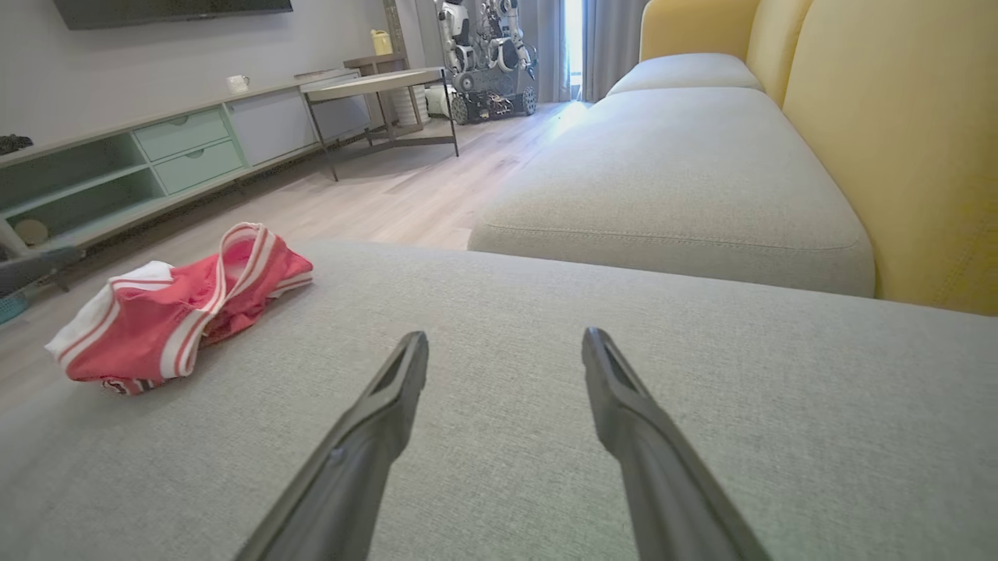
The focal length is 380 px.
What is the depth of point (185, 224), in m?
1.883
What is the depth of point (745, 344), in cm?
26.3
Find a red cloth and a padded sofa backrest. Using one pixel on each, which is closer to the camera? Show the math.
Red cloth: pixel (164, 308), depth ≈ 30.4 cm
Padded sofa backrest: pixel (892, 90), depth ≈ 48.9 cm
Compare the depths: 30.4 < 48.9
Closer: red cloth
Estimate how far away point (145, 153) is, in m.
1.591
